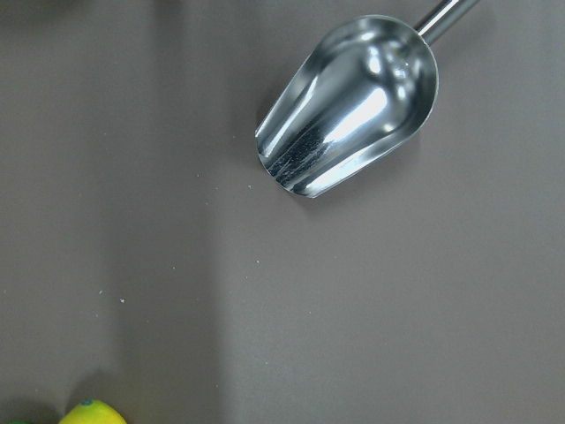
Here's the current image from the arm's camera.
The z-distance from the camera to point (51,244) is 34.1cm.
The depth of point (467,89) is 34.0cm.
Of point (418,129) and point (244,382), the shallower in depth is point (418,129).
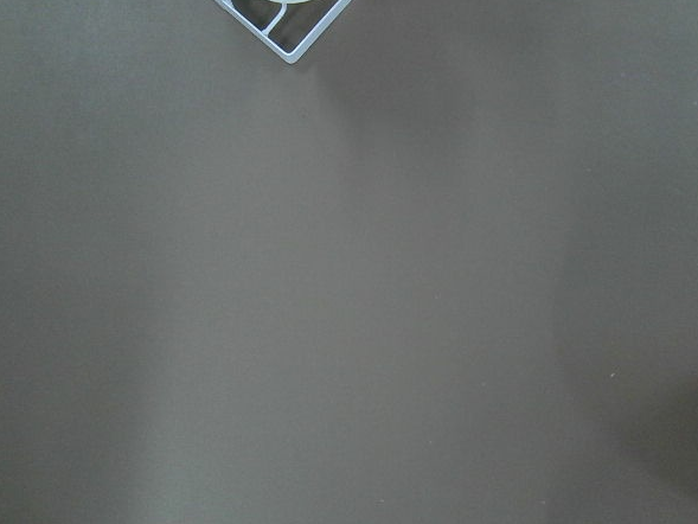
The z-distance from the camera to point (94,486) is 38.5cm.
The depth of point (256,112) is 39.9cm.
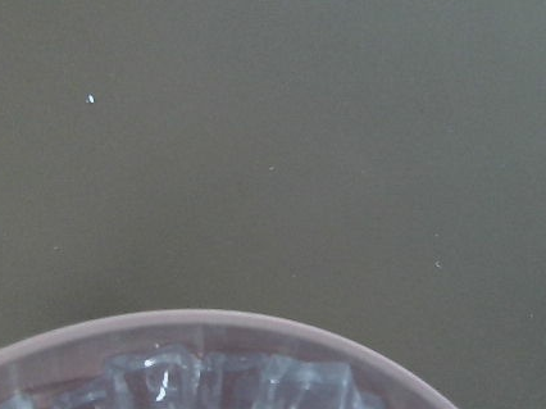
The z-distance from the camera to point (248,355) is 16.0cm.
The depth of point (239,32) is 26.2cm.
